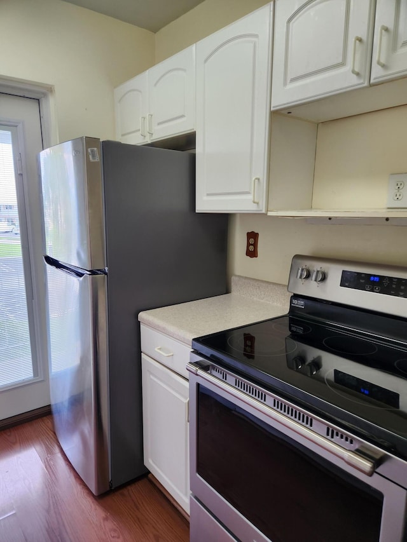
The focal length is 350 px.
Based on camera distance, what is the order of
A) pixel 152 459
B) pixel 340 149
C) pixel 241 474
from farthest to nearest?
pixel 152 459 > pixel 340 149 > pixel 241 474

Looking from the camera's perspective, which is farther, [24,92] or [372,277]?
[24,92]

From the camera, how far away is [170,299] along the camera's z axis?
1.71 meters

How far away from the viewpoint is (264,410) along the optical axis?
3.08ft

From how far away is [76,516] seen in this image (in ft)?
5.10

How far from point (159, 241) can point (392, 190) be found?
96 centimetres

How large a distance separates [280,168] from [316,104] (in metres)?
0.25

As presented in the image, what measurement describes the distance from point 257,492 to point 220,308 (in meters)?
0.79

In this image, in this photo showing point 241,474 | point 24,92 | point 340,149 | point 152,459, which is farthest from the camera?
point 24,92

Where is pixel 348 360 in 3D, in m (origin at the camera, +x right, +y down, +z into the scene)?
(0.45, 0.27, 1.07)

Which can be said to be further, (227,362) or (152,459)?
(152,459)

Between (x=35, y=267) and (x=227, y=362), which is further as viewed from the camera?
(x=35, y=267)

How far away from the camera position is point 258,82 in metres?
1.27

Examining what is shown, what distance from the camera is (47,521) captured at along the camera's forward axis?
153cm

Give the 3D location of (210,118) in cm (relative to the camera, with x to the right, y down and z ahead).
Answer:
(3, -65, 149)

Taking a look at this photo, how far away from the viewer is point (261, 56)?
1.25m

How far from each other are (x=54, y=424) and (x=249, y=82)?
2074mm

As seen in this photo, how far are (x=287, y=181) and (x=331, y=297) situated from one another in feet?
1.58

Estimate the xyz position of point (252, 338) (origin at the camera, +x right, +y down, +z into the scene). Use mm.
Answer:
(175, 241, 1238)

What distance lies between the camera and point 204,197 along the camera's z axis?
1.60 meters

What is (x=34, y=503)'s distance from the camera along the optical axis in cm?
162

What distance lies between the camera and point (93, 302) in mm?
1464

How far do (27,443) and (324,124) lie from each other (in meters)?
2.30
